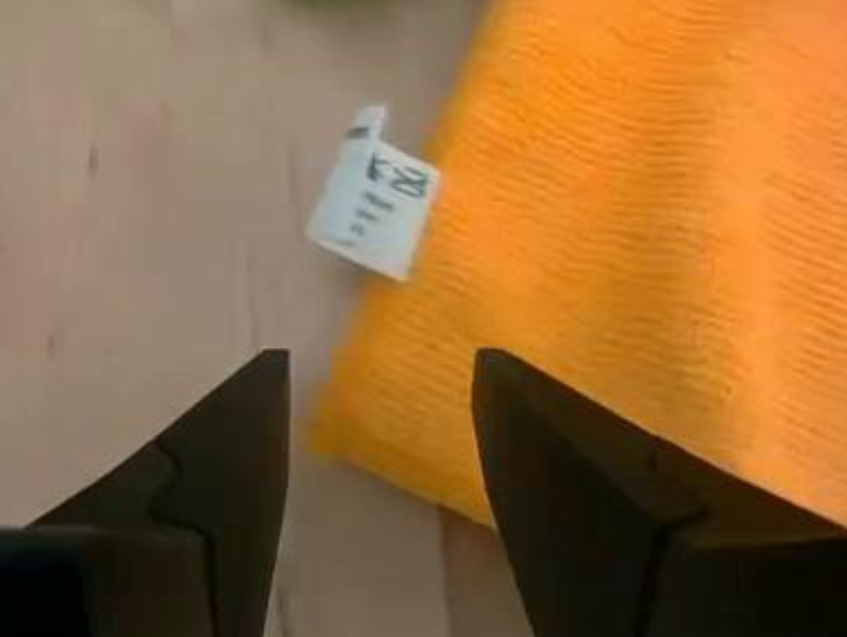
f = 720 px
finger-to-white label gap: 3 cm.
